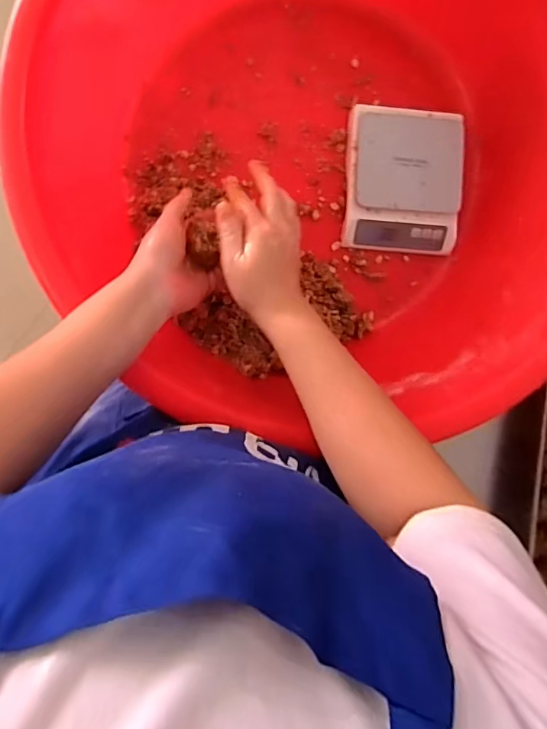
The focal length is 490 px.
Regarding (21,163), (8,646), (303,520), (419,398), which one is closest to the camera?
(8,646)

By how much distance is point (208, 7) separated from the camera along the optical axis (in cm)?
55.6

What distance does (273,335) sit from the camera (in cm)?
46.0

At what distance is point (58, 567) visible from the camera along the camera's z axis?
0.773 feet

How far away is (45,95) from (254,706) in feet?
1.60

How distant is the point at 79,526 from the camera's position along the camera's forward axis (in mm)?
253

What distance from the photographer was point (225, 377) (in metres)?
0.52

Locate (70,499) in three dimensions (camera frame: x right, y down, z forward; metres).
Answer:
(-0.105, 0.064, 0.267)

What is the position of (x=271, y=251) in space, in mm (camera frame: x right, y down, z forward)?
(-3, -110, 447)

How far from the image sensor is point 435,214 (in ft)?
2.07

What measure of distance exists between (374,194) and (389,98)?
0.18 meters

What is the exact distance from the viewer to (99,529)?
0.25 metres

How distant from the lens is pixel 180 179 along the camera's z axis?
23.58 inches

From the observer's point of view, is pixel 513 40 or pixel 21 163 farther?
pixel 513 40

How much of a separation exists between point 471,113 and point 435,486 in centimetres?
48.2

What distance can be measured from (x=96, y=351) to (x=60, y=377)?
0.03 metres

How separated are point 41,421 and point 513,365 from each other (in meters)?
0.43

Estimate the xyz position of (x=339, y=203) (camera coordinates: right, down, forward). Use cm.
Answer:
(8.6, -22.0, 63.1)

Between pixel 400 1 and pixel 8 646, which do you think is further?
pixel 400 1

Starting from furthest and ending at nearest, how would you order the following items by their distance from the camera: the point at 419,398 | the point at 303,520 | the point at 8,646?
the point at 419,398 > the point at 303,520 > the point at 8,646

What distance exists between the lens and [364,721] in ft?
0.74

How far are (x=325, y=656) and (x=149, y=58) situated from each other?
0.63 metres

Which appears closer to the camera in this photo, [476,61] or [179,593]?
[179,593]
